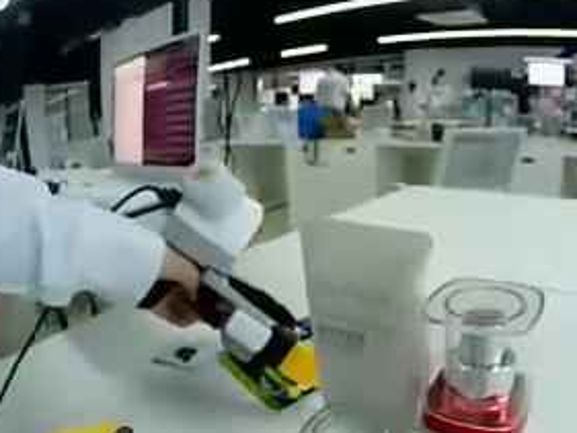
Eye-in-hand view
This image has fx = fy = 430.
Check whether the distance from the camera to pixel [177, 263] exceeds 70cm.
no

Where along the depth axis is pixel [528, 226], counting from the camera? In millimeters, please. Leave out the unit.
743

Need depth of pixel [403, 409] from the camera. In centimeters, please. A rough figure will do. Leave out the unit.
15

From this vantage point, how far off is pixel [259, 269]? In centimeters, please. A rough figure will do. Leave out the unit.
67

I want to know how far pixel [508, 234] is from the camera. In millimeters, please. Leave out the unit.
714

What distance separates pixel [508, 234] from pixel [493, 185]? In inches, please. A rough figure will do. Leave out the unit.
53

